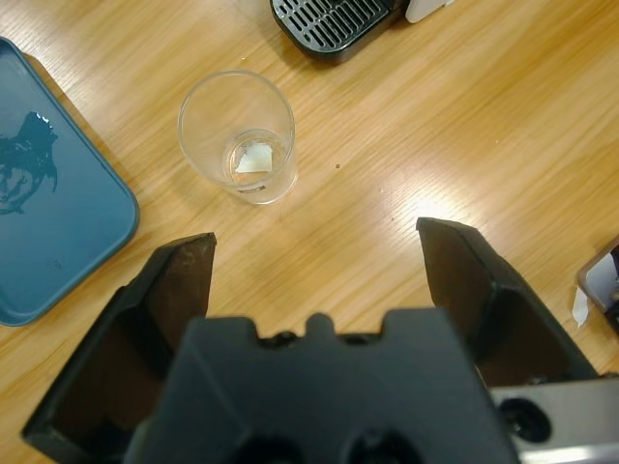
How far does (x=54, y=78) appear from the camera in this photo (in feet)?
0.82

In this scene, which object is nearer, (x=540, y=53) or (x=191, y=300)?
(x=191, y=300)

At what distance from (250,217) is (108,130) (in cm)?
14.6

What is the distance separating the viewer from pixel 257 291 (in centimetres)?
25.7

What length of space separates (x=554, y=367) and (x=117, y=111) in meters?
0.33

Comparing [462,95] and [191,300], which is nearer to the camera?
[191,300]

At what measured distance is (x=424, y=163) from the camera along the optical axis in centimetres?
25.6

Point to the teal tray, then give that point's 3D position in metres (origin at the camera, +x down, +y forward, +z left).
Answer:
(58, 242), at (-0.008, 0.253, 0.229)

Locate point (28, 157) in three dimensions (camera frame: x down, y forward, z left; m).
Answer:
(-0.084, 0.250, 0.258)

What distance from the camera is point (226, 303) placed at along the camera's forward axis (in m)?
0.26

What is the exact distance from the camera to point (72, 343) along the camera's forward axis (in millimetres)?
253

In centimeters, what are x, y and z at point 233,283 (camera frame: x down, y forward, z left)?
(3.0, 25.6, 7.4)

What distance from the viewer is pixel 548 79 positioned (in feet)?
0.84

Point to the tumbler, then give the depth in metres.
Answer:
(236,134), 0.252 metres

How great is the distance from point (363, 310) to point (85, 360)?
219 millimetres

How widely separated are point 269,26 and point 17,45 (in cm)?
23.8

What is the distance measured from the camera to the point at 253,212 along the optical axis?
0.839 ft

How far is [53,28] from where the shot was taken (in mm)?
249

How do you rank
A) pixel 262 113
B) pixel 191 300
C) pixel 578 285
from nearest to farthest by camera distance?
pixel 191 300 < pixel 262 113 < pixel 578 285
